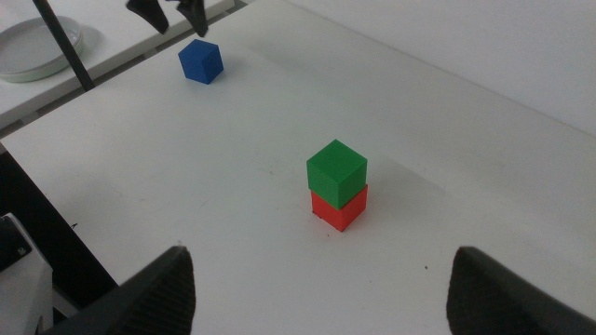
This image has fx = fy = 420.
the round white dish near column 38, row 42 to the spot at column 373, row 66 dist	654 millimetres
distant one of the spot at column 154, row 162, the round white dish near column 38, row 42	the round white dish near column 38, row 42
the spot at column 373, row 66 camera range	759 millimetres
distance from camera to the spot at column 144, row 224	551 millimetres
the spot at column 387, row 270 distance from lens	493 millimetres
